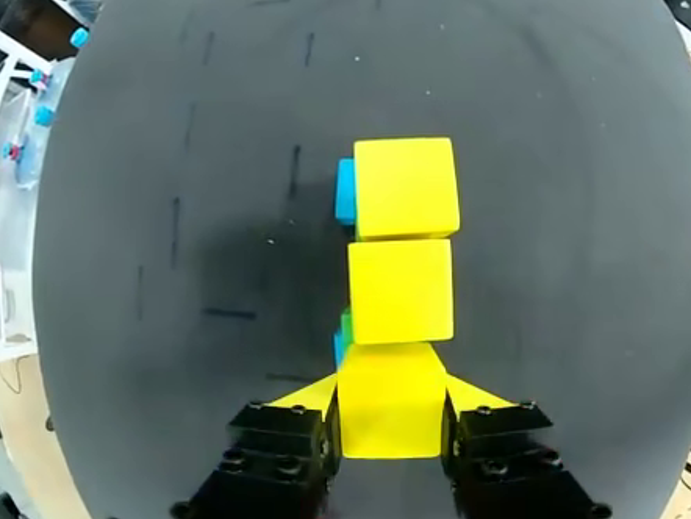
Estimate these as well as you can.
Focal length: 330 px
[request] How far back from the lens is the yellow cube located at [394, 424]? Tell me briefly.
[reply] 8.8 centimetres or so.
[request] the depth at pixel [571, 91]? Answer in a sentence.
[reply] I'd estimate 17.0 centimetres.
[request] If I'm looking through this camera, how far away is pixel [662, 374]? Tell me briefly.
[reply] Roughly 15.7 centimetres from the viewpoint.
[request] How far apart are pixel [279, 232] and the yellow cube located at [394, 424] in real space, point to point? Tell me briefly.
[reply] Somewhere around 13.3 centimetres.
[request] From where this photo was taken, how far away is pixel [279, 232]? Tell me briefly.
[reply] Depth: 19.2 centimetres.
